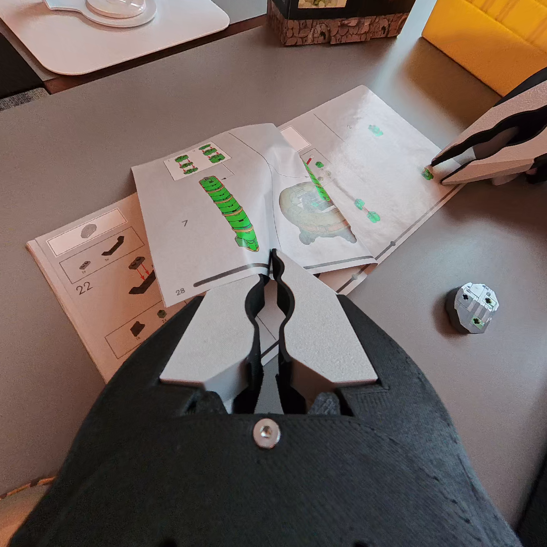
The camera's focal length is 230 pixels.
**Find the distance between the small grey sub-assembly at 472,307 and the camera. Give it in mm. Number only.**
188

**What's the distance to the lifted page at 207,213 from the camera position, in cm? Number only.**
14.7

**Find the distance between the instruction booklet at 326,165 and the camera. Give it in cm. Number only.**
23.5

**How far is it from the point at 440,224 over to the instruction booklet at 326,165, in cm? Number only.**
12.8

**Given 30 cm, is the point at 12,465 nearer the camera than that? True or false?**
True

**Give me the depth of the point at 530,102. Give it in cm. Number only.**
20.9

